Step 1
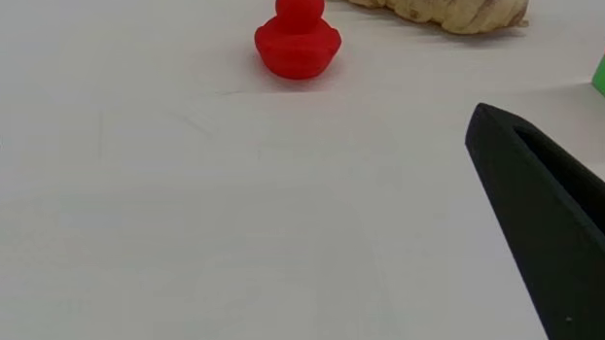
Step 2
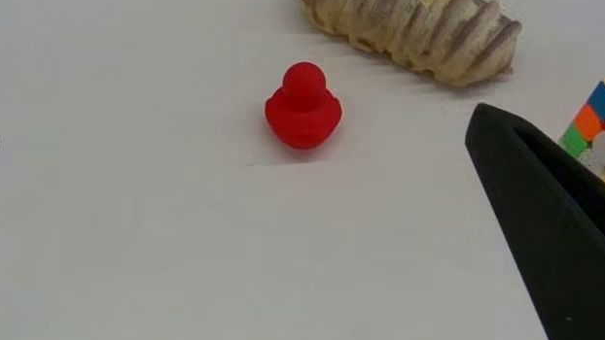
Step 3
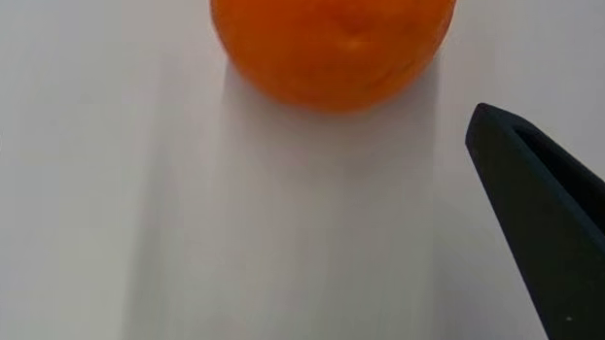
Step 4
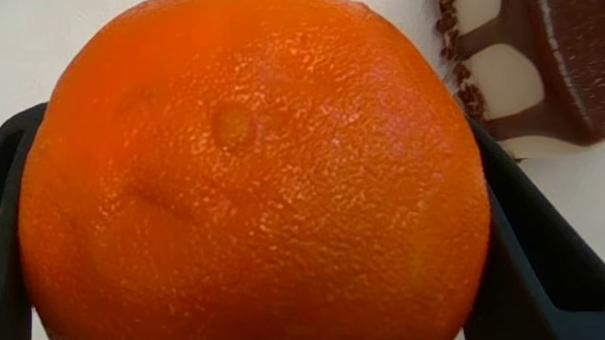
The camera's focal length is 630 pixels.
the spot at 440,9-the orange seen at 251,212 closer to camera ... the orange seen at 251,212
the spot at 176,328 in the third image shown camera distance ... 21.4 centimetres
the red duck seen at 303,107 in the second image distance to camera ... 38.4 centimetres
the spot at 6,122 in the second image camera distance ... 39.5 centimetres
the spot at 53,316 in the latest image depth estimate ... 8.1 centimetres
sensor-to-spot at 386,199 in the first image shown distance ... 28.1 centimetres
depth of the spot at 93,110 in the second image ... 40.5 centimetres
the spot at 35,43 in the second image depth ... 43.5 centimetres
